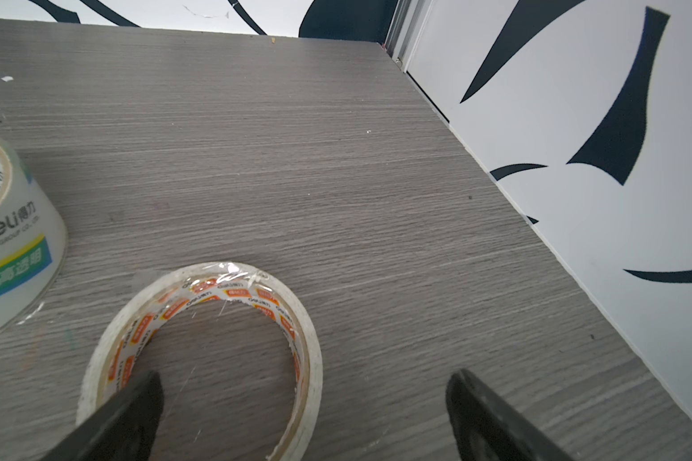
Q: How much more must the gripper move forward for its fingers to be level with the small tape roll seen at <313, 360>? Roughly is fine.
A: 1 in
